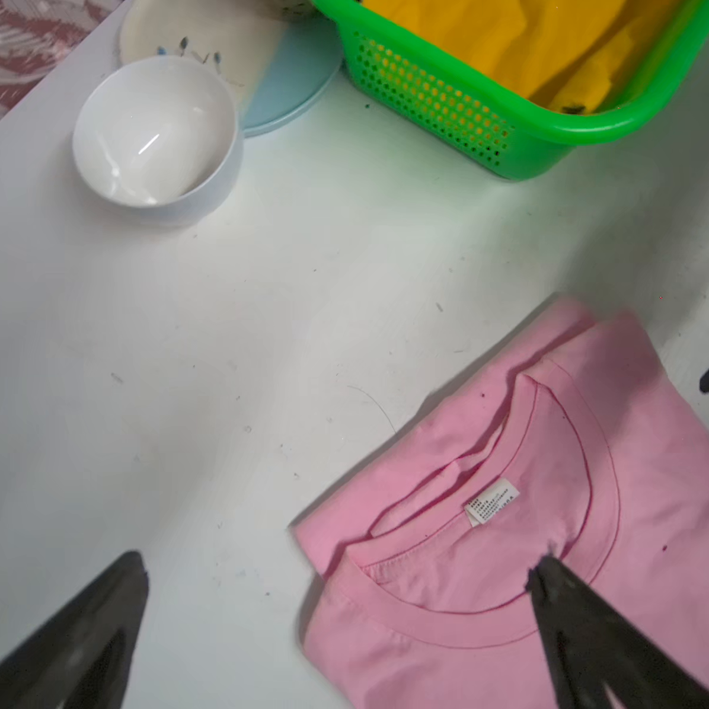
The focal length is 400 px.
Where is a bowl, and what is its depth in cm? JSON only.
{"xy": [157, 134], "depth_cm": 31.2}
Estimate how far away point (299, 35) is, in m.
0.357
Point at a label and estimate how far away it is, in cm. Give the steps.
Location: (501, 492)
Endpoints: (468, 518), (512, 485)
Size in pixels = sqrt((512 - 468)^2 + (518 - 485)^2) = 55 px
Actual size ≈ 3.7 cm
Depth = focal length * actual size / size in pixels = 400 * 3.7 / 55 = 26.9 cm
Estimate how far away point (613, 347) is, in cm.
28.1
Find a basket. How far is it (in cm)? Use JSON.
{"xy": [394, 80], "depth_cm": 30.5}
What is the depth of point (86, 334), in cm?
31.4
